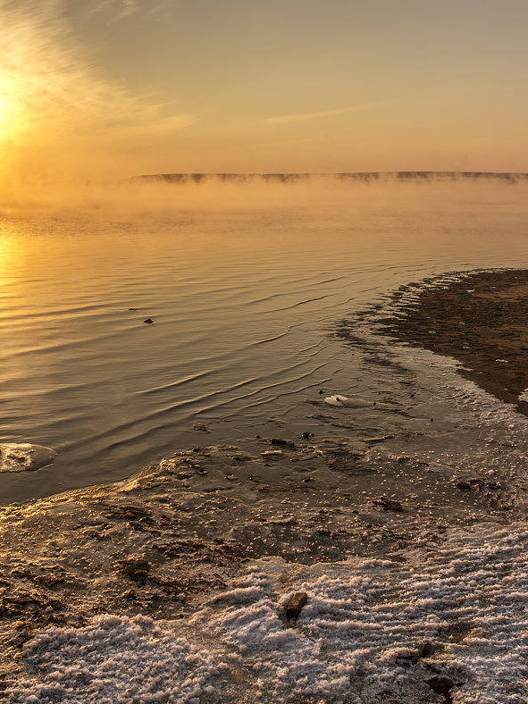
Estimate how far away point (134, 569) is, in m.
5.262
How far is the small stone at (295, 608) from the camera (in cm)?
475.8
